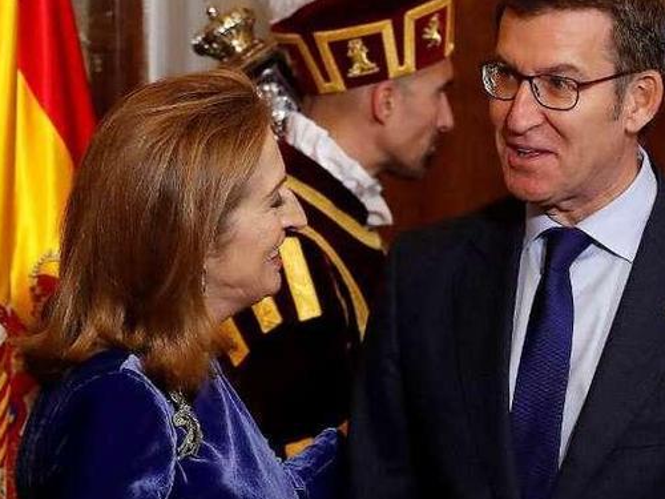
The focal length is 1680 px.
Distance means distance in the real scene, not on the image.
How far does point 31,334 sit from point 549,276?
67 cm

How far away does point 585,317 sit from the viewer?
220cm

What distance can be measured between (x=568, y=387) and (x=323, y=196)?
1178mm

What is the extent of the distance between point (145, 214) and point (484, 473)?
56 centimetres

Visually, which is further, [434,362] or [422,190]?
[422,190]

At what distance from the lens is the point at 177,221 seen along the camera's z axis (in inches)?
77.0

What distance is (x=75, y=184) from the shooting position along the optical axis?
2.02 m

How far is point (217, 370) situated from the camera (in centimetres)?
213

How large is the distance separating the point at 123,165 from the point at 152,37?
1.99 metres

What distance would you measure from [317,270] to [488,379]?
96 centimetres

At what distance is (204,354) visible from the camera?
1985 millimetres

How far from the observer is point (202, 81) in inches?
80.0

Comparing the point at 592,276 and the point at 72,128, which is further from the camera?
the point at 72,128

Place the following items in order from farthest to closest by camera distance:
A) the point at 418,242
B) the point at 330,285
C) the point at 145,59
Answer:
1. the point at 145,59
2. the point at 330,285
3. the point at 418,242

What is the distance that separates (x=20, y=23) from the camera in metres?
3.20

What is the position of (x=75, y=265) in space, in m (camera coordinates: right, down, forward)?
(-0.31, 0.02, 1.99)

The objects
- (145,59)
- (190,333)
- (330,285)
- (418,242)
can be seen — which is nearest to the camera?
(190,333)

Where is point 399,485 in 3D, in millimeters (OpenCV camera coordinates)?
(89, 315, 2256)

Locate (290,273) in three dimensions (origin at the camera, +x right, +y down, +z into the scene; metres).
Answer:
(-0.08, 0.04, 3.07)

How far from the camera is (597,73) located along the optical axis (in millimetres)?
2212

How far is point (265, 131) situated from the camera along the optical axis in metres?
2.03

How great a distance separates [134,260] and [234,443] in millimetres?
271

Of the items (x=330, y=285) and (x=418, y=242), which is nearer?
(x=418, y=242)
